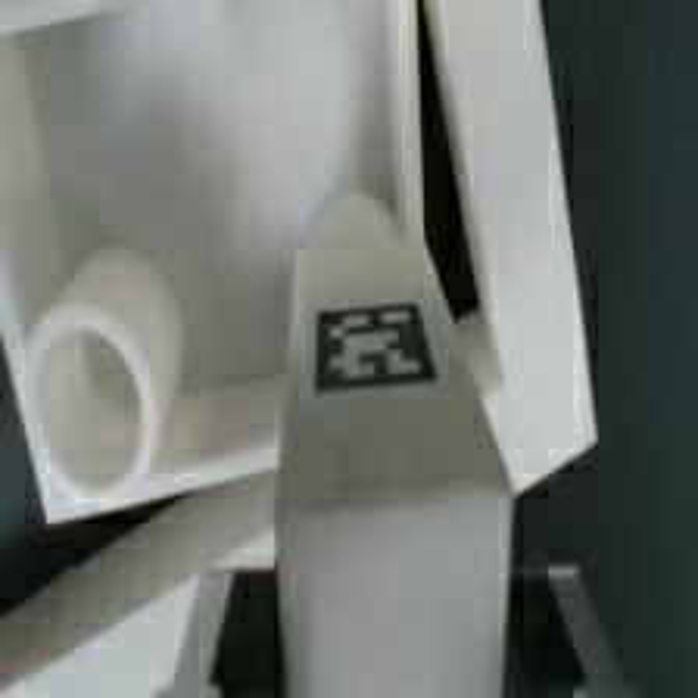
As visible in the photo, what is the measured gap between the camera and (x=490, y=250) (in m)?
0.120

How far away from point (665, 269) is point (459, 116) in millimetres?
84

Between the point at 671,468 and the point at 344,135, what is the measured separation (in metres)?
0.129

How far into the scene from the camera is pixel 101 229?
147 millimetres

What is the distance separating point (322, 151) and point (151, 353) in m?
0.058

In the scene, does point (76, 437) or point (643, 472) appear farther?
point (643, 472)

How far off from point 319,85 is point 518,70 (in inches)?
2.14

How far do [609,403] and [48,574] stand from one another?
198mm

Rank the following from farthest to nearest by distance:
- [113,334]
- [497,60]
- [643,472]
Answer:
1. [643,472]
2. [113,334]
3. [497,60]

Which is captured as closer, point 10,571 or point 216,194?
point 216,194

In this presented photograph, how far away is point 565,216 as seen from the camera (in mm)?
119

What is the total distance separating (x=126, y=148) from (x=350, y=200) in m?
0.065

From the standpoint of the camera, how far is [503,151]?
0.115m

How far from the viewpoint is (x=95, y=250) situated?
0.148 m

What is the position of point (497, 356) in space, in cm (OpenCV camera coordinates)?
(3.8, 0.2, 13.1)

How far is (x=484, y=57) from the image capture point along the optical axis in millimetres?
110

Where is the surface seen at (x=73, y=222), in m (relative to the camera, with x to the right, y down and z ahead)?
(-0.083, -0.020, 0.145)

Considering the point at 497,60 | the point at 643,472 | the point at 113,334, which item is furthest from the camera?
the point at 643,472

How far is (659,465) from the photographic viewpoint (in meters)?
0.169

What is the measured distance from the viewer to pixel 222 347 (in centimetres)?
15.6

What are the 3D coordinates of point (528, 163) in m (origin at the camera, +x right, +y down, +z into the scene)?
(0.041, -0.024, 0.115)

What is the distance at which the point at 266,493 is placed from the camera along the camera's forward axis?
0.477 ft
